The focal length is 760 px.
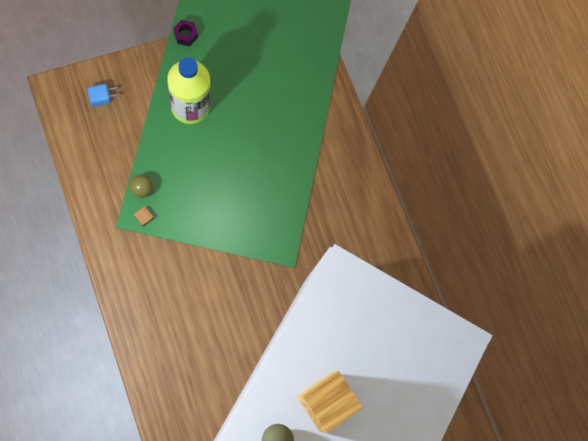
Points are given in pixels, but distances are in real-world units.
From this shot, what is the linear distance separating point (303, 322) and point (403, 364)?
142 mm

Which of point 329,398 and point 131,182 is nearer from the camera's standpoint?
point 329,398

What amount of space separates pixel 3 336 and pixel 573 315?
1.376 meters

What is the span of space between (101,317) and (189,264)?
0.791 m

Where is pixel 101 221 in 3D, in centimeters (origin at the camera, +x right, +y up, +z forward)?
(-32.7, -0.2, 128.1)

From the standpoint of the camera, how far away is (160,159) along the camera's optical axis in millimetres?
1316

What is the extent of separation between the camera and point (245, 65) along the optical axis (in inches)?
54.20

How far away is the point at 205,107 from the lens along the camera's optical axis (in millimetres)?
1300

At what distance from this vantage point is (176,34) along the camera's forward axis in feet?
4.443

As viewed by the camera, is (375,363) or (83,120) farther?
(83,120)

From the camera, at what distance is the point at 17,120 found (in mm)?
2082

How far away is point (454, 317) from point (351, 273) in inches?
5.91

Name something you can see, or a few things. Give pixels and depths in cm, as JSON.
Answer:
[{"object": "nut", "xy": [186, 26], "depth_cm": 137.0}, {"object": "bottle", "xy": [189, 90], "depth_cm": 122.0}, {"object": "charger", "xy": [100, 95], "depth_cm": 130.8}, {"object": "block", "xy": [329, 402], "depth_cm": 90.7}]

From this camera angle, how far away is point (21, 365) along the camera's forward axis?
75.87 inches

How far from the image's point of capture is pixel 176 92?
122.6cm

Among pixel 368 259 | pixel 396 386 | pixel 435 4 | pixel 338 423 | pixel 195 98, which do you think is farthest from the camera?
pixel 435 4

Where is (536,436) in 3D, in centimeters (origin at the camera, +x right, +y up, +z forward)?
(57.2, -51.0, 178.3)

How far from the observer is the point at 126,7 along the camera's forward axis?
2199mm
